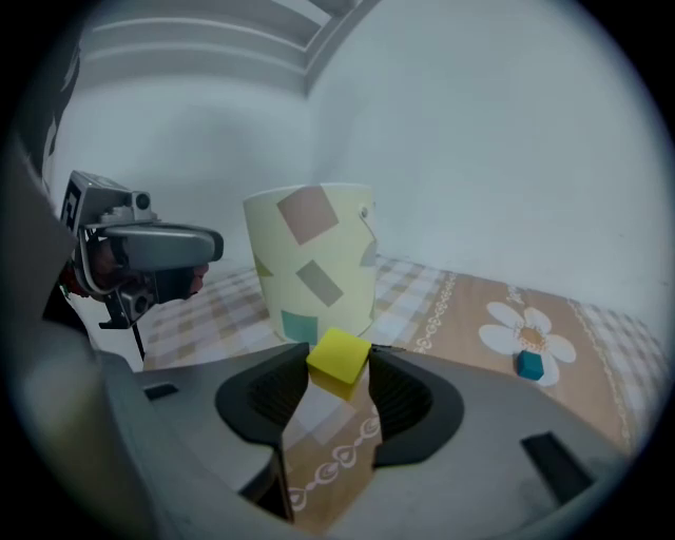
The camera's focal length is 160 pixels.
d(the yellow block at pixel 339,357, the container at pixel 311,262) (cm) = 8.9
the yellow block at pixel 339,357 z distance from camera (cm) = 10.0
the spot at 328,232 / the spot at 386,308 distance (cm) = 17.9
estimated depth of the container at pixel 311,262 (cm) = 15.3
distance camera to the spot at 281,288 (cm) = 16.9
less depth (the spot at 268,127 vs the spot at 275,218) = spot at 275,218
